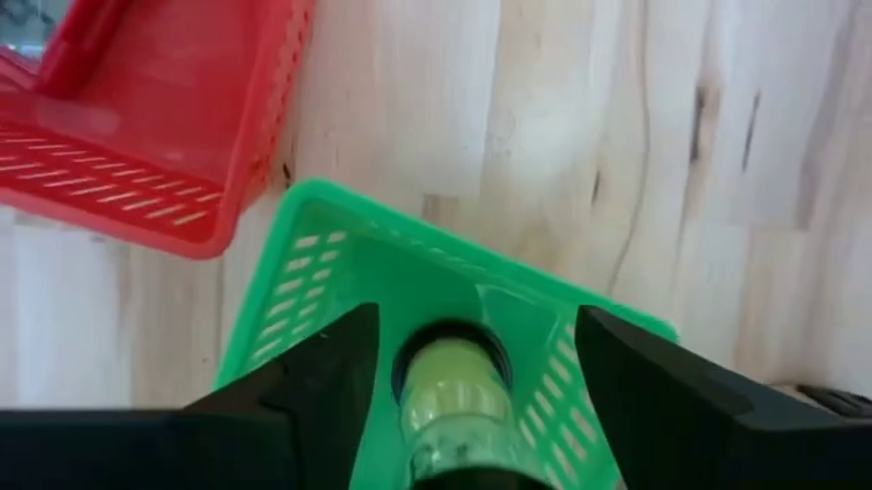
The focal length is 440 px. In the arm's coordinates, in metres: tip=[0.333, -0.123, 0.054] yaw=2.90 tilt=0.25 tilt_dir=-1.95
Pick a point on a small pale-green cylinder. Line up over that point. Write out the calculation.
Small pale-green cylinder: pixel (447, 398)
Going straight down, the gripper lands at: (459, 279)
Gap right in the image: about -0.008 m
Gap up in the image: about -0.024 m
Image right, in the arm's axes = (cos(yaw), sin(yaw)) = (cos(2.90), sin(2.90)) = (-0.971, 0.239)
Image up, in the arm's axes = (-sin(yaw), cos(yaw)) = (-0.239, -0.971)
Move = gap right * image right + gap up * image up = -0.008 * (-0.971, 0.239) + (-0.024) * (-0.239, -0.971) = (0.014, 0.021) m
Goal = tip + move = (0.333, -0.123) + (0.014, 0.021) = (0.347, -0.102) m
Length of the move = sqrt(0.014^2 + 0.021^2) = 0.025 m
Lined up before moving (within 0.02 m)? 0.025 >= 0.02, so no
